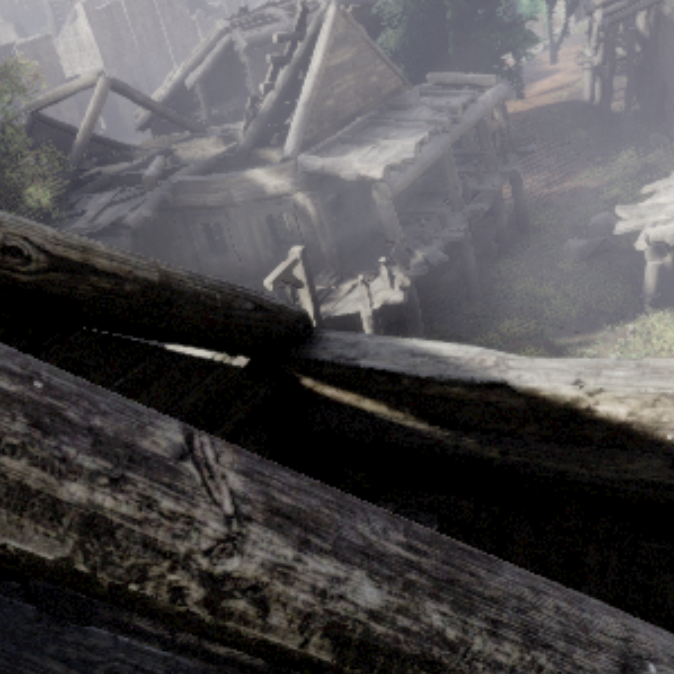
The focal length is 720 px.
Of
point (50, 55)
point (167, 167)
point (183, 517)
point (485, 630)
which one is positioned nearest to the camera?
point (183, 517)

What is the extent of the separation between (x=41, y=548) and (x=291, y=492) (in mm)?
521

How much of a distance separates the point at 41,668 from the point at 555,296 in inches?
906

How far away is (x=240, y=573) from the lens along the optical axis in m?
1.38

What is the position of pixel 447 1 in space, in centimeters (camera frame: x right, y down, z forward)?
(467, -1451, 3558)

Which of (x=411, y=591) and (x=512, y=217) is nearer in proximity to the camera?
(x=411, y=591)

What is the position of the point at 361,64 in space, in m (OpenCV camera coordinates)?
(0.61, -7.98, 23.59)

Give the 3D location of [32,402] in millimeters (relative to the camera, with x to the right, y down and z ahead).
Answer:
(-576, 126, 1314)

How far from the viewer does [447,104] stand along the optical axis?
24381 millimetres

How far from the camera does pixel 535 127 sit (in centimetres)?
4494

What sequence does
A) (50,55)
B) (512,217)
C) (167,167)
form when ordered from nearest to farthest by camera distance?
(167,167), (512,217), (50,55)

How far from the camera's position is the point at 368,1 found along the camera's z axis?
3580 centimetres

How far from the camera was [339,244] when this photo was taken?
70.4ft

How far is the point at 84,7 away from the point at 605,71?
54.2 m

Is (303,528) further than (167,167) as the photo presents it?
No

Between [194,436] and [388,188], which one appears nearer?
[194,436]

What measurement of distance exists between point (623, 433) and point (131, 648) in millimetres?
2926

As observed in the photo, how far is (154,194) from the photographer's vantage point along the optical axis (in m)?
21.7

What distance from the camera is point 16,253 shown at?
316 centimetres

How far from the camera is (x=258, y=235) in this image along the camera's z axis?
21.5m

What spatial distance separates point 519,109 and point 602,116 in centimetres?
900

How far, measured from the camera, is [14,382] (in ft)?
4.36

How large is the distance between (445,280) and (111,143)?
16.3 m
